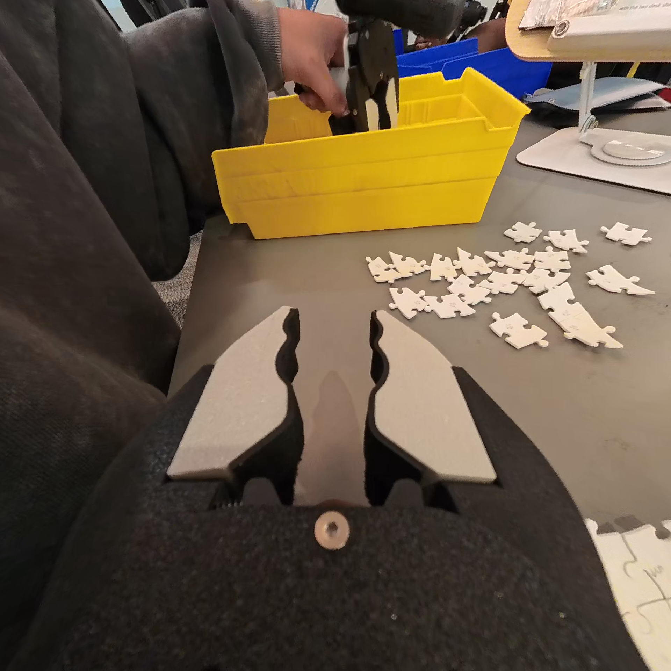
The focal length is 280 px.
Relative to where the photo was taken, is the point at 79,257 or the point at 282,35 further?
the point at 282,35

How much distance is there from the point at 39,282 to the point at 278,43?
317 millimetres

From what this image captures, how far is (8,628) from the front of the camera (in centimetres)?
11.5

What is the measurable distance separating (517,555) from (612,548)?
0.130 m

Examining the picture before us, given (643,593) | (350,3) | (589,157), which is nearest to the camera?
(643,593)

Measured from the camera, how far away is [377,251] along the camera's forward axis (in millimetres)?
306

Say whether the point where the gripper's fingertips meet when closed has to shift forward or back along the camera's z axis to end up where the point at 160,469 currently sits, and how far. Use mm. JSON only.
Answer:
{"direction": "back", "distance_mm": 81}

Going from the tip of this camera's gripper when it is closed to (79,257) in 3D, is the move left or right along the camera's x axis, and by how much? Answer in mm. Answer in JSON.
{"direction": "left", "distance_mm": 165}

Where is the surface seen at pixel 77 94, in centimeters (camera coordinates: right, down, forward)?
(-20.6, -19.2, 22.5)

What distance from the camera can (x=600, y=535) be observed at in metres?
0.125

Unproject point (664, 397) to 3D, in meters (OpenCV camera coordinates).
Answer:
(0.200, 0.038, 0.171)

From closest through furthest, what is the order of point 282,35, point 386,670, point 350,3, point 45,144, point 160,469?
1. point 386,670
2. point 160,469
3. point 45,144
4. point 350,3
5. point 282,35

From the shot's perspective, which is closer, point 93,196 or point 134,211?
point 93,196

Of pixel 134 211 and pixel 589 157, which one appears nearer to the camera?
pixel 134 211

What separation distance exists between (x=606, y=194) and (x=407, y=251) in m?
0.244

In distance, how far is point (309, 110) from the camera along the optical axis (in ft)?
1.277

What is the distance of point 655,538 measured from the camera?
12.0 cm

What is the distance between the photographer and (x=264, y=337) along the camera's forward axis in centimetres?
10.4

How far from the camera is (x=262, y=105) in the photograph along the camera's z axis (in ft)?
0.970

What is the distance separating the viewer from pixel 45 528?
12.1cm

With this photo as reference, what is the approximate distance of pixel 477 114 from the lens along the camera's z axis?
12.61 inches

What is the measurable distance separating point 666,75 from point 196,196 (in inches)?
56.33

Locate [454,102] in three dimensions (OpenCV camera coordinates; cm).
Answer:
(16.1, -31.4, 38.0)

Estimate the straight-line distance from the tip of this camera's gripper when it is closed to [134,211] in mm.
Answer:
260

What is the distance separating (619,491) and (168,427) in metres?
0.209

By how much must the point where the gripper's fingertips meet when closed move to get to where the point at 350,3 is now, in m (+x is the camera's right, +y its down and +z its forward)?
(0.015, -0.305, 0.125)

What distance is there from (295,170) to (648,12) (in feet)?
1.121
